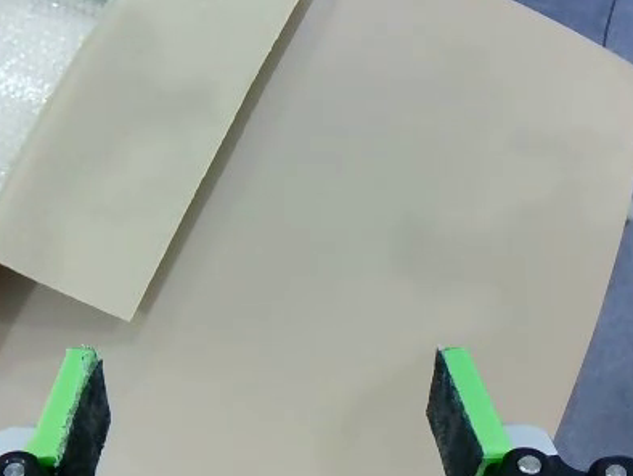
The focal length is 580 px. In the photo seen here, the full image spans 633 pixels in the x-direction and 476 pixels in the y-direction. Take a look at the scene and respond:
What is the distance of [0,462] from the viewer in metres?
0.084

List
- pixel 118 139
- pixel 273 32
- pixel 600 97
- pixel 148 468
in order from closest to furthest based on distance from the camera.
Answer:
pixel 118 139
pixel 148 468
pixel 273 32
pixel 600 97

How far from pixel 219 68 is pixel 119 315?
0.660 ft

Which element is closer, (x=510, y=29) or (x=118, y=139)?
(x=118, y=139)

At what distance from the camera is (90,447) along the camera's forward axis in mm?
111

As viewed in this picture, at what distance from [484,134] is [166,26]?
275mm

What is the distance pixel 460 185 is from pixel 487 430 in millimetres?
384

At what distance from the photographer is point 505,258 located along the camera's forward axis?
1.516 feet

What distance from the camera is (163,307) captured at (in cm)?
43.9

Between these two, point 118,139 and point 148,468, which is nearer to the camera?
point 118,139

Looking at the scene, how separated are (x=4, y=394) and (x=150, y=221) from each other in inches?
7.75

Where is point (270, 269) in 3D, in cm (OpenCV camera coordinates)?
(-3.5, 2.4, 44.9)

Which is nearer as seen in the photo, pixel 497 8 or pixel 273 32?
pixel 273 32

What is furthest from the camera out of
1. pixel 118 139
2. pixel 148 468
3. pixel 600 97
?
pixel 600 97

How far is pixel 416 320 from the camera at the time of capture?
0.450 metres

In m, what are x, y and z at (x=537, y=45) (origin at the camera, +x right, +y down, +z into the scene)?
(0.207, -0.178, 0.495)

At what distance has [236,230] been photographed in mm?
452

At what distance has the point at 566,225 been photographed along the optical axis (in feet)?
1.541

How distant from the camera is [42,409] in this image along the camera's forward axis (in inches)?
16.58

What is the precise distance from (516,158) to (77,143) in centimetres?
35.1

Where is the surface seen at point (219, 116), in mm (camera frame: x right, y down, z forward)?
(-74, -93, 434)

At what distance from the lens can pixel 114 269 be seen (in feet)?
1.322

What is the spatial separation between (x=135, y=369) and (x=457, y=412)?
0.364 m
